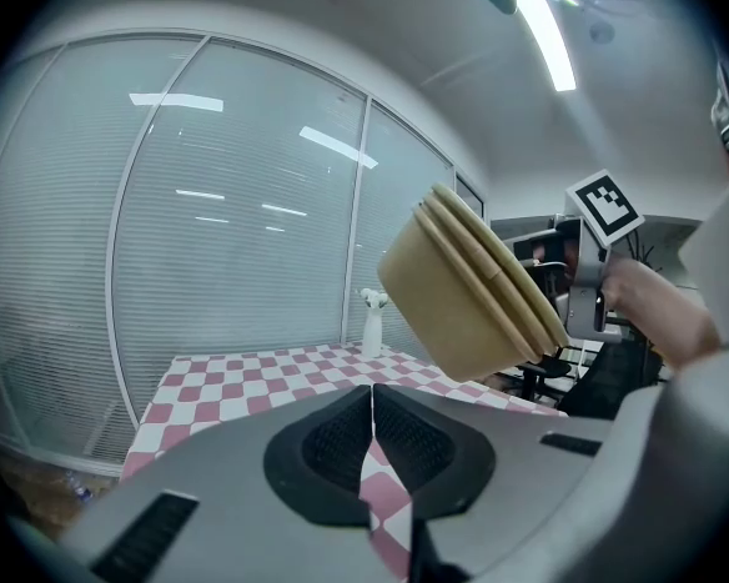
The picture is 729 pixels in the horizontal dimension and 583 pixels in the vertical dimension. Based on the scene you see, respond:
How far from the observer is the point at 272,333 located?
0.812 m

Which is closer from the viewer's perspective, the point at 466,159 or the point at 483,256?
the point at 483,256

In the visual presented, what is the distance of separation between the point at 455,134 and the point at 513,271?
2.476 meters

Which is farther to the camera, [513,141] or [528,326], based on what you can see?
[513,141]

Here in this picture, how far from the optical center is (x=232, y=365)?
599 mm

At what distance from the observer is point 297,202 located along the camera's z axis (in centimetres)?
81.4

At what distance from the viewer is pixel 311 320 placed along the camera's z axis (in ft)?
3.030

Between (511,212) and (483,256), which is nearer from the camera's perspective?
(483,256)

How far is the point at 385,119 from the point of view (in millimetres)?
1049

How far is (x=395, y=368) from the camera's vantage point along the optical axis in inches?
29.28

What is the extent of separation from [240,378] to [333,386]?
31.4cm

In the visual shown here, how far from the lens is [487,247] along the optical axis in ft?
0.258

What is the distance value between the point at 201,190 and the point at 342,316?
892mm

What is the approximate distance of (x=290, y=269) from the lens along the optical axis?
835 millimetres

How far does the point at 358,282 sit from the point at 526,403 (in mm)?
942

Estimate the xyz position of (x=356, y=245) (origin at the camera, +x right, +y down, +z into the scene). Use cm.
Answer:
(-4.6, -26.1, 103.7)

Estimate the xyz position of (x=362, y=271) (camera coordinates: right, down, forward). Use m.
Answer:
(-0.011, -0.116, 1.082)

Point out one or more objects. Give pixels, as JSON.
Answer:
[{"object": "strip light", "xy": [549, 36]}]
